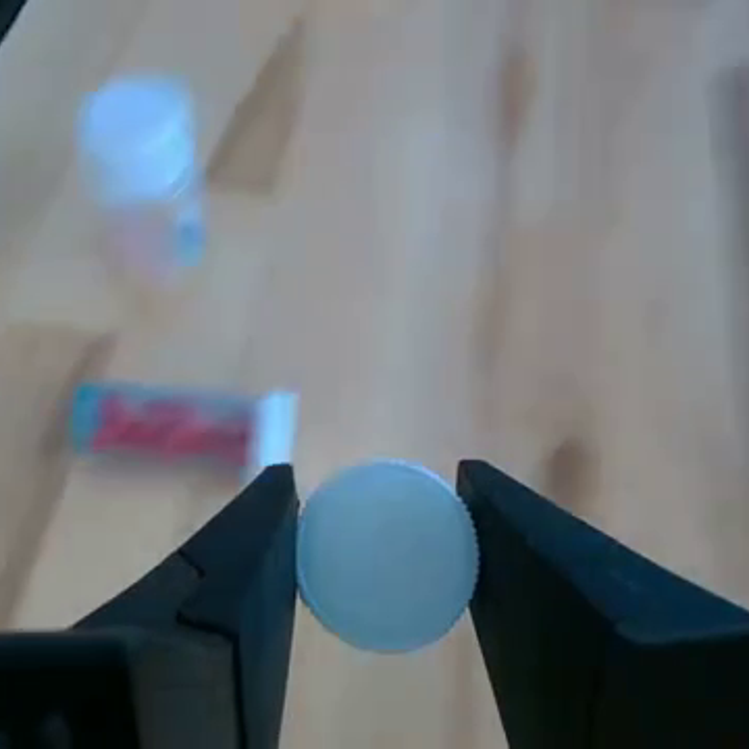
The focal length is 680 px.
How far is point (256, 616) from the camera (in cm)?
6.8
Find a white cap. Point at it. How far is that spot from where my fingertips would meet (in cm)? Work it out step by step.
Where the fingertips would meet: at (385, 491), depth ≈ 10.9 cm
White cap: at (136, 115), depth ≈ 19.2 cm
Forward = object depth - fingertip depth = 19.2 - 10.9 = 8.3 cm
Right of the fingertips ≈ -6.3 cm
Down from the fingertips ≈ -9.3 cm
Total distance = √(forward² + right² + down²) = √(8.3² + (-6.3)² + (-9.3)²) = 14.0 cm
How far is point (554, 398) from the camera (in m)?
0.229
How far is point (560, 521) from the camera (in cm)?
8.3
